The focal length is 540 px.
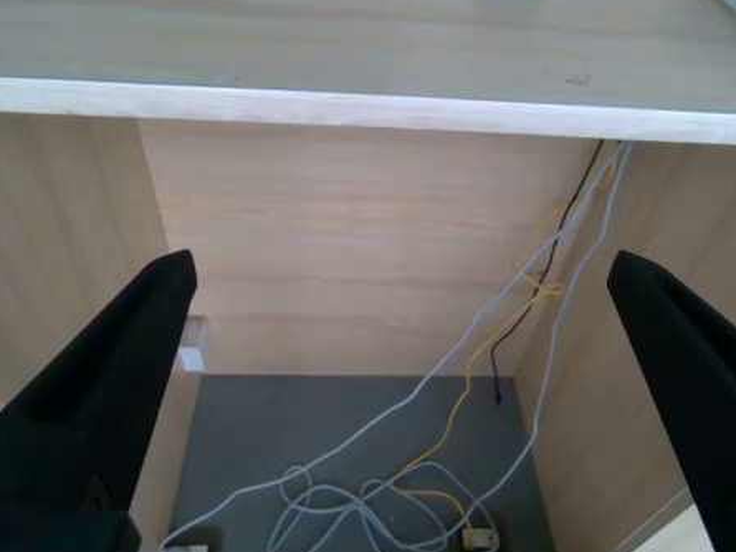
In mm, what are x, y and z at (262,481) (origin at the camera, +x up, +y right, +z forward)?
(-421, -215, 1098)

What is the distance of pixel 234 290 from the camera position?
1043mm

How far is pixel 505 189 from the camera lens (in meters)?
0.914

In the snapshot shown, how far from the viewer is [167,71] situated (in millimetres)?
258

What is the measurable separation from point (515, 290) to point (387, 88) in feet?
2.795

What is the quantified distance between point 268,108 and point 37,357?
429 millimetres

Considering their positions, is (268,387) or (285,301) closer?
(285,301)

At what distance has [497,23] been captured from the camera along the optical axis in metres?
0.351

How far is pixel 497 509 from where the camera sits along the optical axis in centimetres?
107.8

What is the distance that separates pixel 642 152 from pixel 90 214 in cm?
75.0

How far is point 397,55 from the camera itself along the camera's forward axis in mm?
294

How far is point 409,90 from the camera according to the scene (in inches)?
10.31

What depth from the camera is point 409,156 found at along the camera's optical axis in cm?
86.1

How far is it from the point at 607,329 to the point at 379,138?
0.474m

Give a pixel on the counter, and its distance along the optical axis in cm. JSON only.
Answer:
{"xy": [252, 57], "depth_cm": 27.9}

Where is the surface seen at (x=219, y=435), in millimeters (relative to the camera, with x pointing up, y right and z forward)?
(-344, -319, 1159)

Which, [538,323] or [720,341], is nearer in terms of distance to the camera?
[720,341]

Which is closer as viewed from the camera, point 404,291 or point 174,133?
point 174,133
